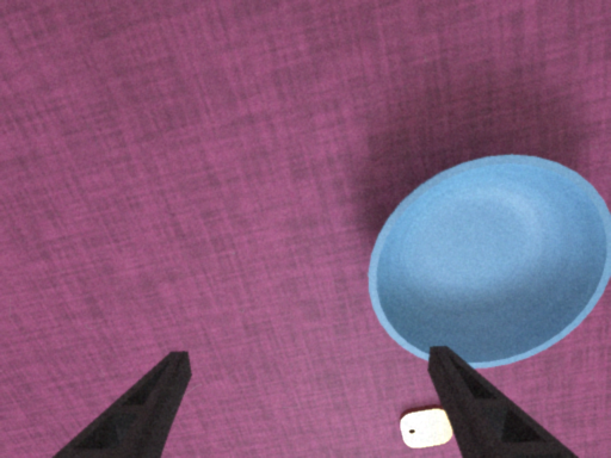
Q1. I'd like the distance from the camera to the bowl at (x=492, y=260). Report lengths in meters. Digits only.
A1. 0.164

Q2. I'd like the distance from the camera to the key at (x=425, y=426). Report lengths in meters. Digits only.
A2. 0.202

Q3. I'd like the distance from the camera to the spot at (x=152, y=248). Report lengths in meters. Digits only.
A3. 0.170

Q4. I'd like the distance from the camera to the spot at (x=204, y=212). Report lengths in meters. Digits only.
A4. 0.163

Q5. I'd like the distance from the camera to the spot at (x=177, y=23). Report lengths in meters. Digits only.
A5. 0.136

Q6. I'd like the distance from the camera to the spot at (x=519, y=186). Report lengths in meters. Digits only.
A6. 0.146

